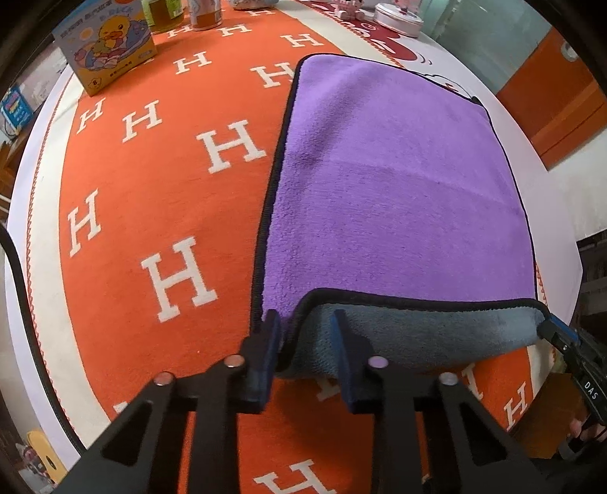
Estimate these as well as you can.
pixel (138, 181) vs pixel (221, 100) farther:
pixel (221, 100)
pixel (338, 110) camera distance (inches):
7
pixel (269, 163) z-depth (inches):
7
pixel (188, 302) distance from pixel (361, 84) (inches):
10
